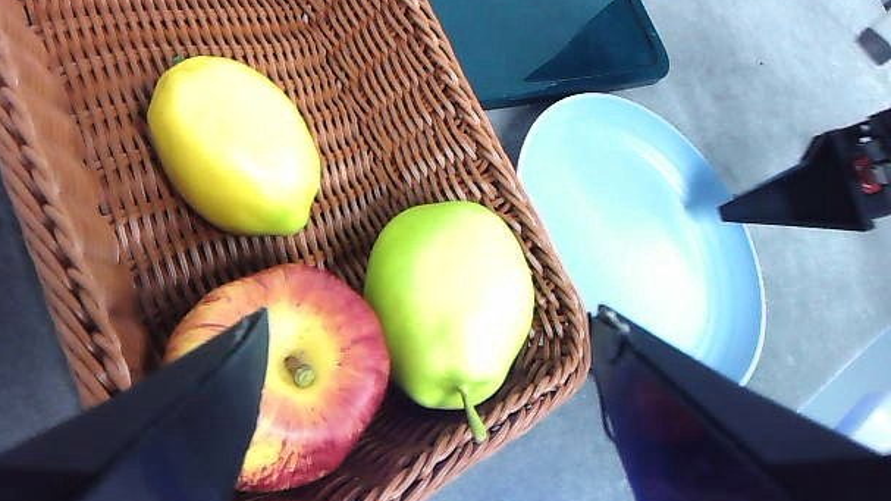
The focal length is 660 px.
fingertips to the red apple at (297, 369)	Left 4.4 centimetres, down 5.6 centimetres, forward 7.5 centimetres.
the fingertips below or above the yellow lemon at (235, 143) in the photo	Below.
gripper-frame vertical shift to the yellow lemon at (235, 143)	Up 0.1 centimetres.
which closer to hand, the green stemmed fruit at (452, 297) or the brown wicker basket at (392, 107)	The green stemmed fruit.
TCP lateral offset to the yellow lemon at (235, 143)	Left 7.5 centimetres.
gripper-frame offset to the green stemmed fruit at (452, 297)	Right 0.7 centimetres, down 5.1 centimetres, forward 11.3 centimetres.
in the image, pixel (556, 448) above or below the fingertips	Below.
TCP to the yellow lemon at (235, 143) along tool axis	13.8 centimetres.
